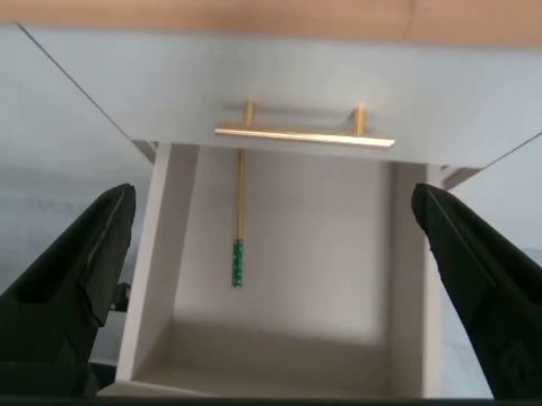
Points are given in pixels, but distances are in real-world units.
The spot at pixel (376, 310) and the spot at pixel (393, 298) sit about 3.3 centimetres from each other.
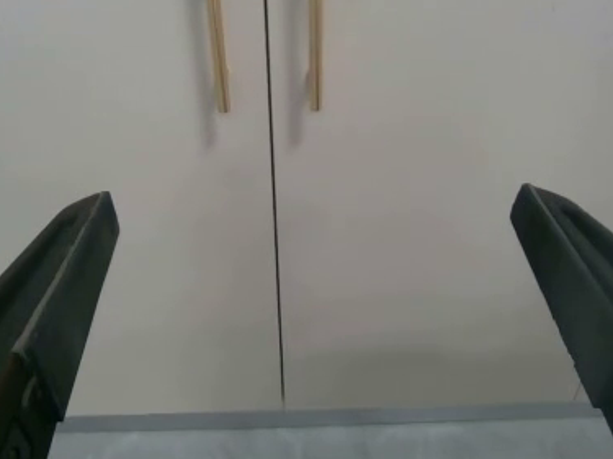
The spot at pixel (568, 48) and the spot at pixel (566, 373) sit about 43.9 centimetres from each other.
